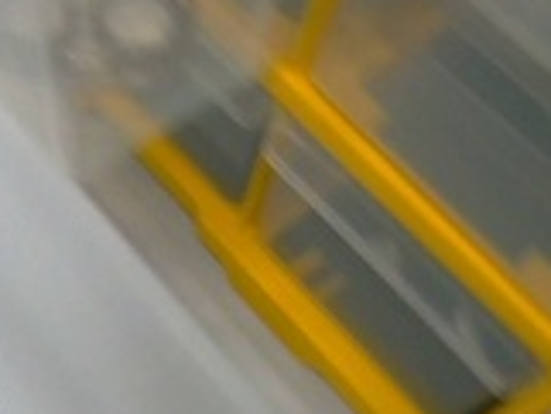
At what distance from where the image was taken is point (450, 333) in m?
0.236

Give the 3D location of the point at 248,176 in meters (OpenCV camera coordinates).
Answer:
(-0.012, -0.012, 0.304)

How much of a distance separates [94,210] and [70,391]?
0.088m

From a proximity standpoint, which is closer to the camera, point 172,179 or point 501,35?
point 501,35

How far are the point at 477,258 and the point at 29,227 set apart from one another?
20.1cm

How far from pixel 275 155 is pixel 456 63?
76 millimetres

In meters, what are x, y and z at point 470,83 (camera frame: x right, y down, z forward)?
(0.050, -0.032, 0.202)

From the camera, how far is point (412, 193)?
9.06 inches

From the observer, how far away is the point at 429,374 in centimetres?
27.4

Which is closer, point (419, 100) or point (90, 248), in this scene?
point (419, 100)

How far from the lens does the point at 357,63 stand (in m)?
0.227

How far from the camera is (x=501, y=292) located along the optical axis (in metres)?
0.219

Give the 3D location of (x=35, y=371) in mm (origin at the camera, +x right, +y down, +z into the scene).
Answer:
(-98, 67, 294)

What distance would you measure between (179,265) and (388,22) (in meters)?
0.164

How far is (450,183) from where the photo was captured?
0.222m

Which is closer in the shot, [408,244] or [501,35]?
[501,35]

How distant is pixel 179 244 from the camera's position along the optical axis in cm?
34.2

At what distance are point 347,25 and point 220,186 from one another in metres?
0.119

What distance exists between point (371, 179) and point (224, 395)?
0.404 ft

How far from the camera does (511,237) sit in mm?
215

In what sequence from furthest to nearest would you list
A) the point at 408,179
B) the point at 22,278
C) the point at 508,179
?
the point at 22,278 → the point at 408,179 → the point at 508,179

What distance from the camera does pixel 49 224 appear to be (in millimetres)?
332

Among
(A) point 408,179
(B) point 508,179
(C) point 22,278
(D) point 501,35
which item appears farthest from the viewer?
(C) point 22,278
